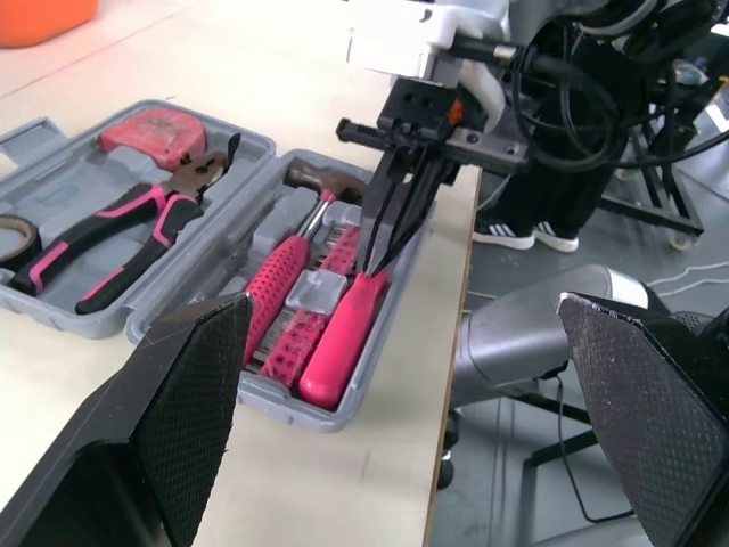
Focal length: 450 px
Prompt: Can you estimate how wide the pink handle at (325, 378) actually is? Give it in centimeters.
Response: About 2.0 centimeters.

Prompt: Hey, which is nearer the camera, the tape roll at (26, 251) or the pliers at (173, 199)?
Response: The tape roll.

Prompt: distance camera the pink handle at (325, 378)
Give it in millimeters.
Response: About 211 millimeters.

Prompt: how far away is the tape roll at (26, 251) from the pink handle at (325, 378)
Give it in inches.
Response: About 7.1 inches.

